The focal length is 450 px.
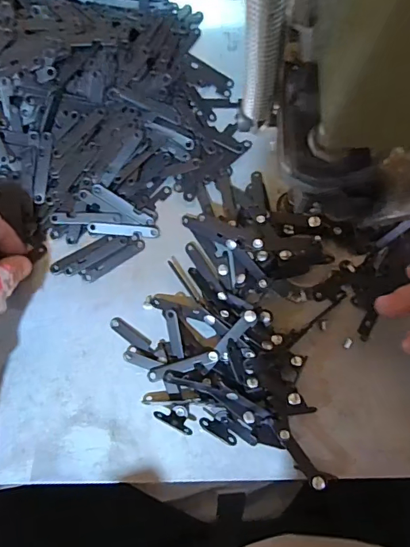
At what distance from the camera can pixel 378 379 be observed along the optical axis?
0.318m

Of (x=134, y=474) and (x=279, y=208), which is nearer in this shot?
(x=134, y=474)

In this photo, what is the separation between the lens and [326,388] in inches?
12.56

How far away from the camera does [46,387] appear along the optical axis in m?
0.320

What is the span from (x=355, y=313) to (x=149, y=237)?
0.165 m

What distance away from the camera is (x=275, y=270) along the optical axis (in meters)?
0.319

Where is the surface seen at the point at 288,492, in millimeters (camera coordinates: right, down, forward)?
(111, 291, 579)

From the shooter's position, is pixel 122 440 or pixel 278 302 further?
pixel 278 302

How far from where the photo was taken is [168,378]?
309 mm

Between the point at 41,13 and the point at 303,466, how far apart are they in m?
0.380

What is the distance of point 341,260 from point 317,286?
0.092 ft

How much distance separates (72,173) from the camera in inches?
13.81

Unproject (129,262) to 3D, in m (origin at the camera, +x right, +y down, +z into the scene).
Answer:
(-0.057, -0.008, 0.347)

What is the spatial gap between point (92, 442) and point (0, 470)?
2.52 inches

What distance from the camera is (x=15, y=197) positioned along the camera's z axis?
346 mm

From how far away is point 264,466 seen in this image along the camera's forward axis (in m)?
0.302

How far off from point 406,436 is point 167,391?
0.561 ft

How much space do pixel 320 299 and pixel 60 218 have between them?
0.671ft

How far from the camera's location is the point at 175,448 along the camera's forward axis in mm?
308

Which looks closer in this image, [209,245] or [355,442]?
[355,442]

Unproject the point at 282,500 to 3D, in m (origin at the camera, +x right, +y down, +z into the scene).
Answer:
(0.103, 0.300, 0.575)
